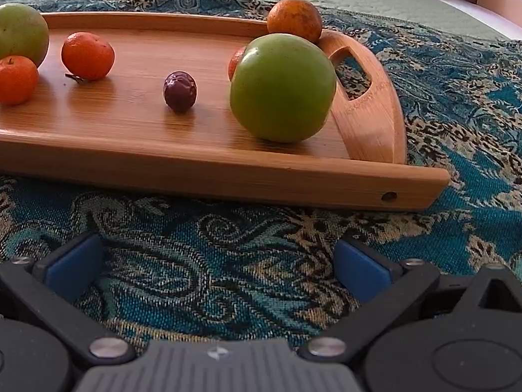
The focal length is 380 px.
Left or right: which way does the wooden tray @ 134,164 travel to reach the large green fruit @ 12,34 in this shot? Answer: left
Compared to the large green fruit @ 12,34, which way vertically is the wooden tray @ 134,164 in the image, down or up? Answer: down
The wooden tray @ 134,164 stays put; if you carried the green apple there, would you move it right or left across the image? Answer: left
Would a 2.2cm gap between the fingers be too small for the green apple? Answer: yes
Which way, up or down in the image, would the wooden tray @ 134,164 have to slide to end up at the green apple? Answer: up
